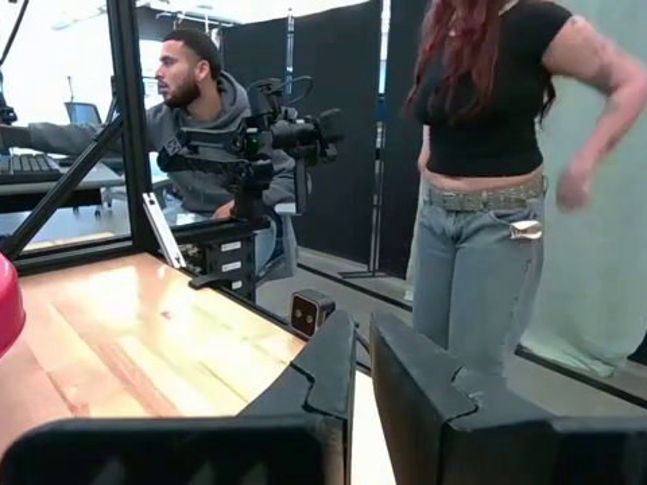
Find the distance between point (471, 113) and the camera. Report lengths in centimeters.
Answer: 95 centimeters
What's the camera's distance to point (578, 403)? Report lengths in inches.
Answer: 72 inches
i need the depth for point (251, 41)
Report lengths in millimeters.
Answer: 3370 millimeters
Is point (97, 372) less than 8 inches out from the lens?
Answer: no
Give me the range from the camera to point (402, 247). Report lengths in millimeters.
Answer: 2971 millimeters
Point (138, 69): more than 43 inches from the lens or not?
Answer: no
